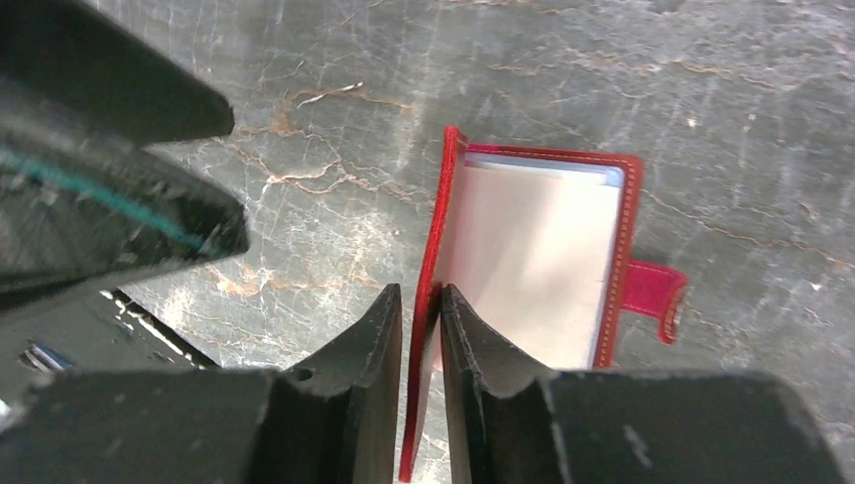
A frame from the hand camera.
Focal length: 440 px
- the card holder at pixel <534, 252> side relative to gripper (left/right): Right.
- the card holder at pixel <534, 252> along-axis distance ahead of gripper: 3.0 centimetres.
